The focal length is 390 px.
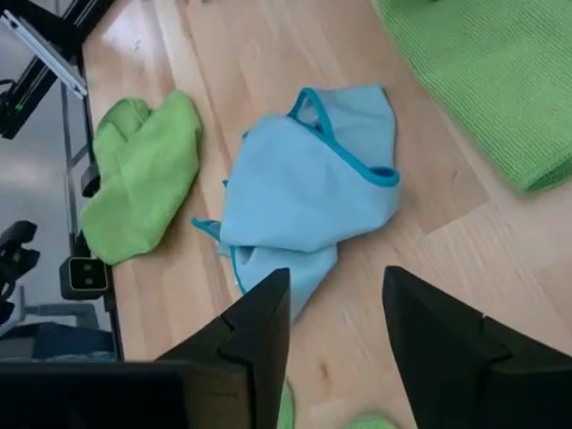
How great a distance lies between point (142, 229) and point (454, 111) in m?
0.32

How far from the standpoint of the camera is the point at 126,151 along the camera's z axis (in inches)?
17.93

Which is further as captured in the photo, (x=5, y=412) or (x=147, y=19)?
(x=147, y=19)

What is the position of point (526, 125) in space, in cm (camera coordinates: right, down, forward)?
(13.6, -5.0, 21.3)

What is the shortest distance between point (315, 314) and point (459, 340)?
245 mm

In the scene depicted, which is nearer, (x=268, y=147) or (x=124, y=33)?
(x=268, y=147)

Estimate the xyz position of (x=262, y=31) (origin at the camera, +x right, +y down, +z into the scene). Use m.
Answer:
(-0.024, -0.188, 0.397)

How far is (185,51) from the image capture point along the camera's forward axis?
18.71 inches

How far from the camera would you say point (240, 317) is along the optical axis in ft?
0.24

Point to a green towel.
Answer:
(143,173)

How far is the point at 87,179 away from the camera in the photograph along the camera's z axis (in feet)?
1.82

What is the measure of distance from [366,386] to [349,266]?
8.5 cm

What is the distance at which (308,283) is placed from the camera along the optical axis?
10.95 inches

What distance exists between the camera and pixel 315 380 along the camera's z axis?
0.29 meters

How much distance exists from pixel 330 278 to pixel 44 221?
2.75 meters

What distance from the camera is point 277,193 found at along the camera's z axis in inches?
11.31

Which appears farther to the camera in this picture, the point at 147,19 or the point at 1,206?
the point at 1,206

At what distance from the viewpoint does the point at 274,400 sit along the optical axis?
0.08 metres
